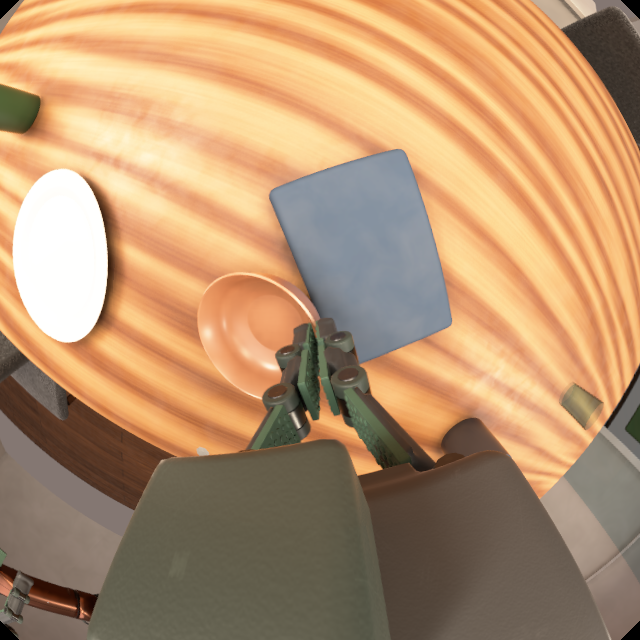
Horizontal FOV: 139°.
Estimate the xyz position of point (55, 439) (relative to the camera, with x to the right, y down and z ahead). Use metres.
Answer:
(-2.379, 1.075, 1.340)

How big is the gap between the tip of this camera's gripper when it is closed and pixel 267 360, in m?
0.101

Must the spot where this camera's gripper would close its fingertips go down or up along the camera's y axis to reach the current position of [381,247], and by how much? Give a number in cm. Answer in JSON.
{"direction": "up", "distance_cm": 8.6}

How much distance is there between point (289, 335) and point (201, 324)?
0.267 feet

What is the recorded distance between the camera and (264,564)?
0.054 ft

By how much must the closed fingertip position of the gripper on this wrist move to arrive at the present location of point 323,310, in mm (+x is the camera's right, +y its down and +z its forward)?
(5, -28, 84)

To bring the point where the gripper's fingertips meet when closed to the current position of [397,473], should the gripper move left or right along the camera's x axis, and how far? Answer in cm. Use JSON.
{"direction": "right", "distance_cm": 1.8}

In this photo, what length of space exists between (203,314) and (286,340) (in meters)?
0.080

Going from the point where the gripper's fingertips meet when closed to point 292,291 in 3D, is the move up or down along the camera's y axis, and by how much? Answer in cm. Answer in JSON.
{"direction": "up", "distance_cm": 3.8}

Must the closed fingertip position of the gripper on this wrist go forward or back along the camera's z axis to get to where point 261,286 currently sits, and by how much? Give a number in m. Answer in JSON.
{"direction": "forward", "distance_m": 0.051}

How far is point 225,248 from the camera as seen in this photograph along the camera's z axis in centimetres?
25.4

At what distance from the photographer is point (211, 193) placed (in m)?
0.233

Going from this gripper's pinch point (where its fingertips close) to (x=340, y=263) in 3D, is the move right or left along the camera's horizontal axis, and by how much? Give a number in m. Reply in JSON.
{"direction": "right", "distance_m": 0.020}

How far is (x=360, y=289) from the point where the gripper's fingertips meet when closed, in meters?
0.100

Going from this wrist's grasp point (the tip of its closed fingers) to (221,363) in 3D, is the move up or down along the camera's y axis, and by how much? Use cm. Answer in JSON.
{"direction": "down", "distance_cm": 2.3}

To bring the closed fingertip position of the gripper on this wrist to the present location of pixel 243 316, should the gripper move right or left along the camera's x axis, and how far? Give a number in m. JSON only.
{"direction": "left", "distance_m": 0.072}

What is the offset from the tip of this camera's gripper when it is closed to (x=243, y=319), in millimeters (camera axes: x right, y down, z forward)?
(-73, -19, 77)

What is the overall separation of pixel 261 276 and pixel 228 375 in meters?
0.113

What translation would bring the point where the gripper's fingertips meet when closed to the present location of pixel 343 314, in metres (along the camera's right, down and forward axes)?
(0.024, -0.024, 0.086)

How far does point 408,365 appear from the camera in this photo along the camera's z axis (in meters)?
0.316
